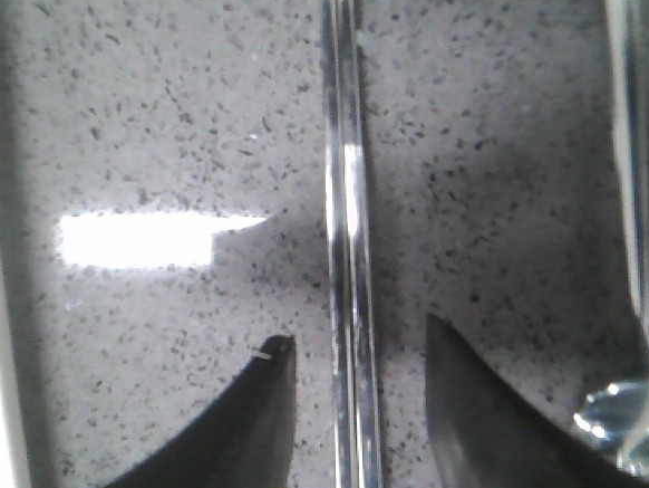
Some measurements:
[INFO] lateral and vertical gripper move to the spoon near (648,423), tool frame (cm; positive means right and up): (8.0, -3.6)
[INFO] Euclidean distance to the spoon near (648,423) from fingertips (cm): 9.2
